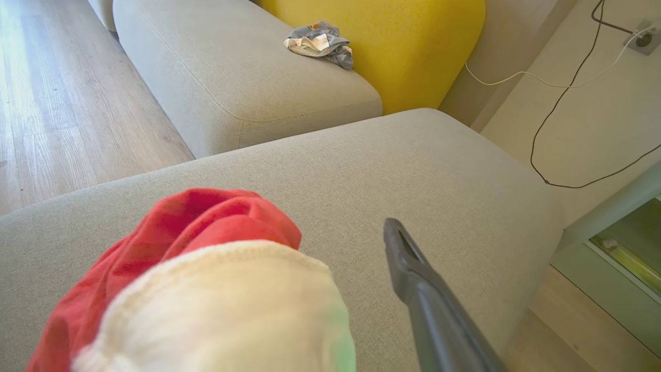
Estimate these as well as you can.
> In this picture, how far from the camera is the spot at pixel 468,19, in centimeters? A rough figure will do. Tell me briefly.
The spot at pixel 468,19 sits 77 cm from the camera.
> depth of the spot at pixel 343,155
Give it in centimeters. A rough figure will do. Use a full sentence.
The spot at pixel 343,155 lies at roughly 52 cm from the camera.
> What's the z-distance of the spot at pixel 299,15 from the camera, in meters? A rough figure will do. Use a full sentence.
From where the picture was taken, the spot at pixel 299,15 is about 1.04 m away.
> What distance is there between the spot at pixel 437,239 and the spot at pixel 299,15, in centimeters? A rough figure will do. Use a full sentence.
The segment joining the spot at pixel 437,239 and the spot at pixel 299,15 has a length of 105 cm.
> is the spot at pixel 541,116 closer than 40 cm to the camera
No.
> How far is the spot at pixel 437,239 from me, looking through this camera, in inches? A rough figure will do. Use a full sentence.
From where the picture was taken, the spot at pixel 437,239 is about 16 in away.
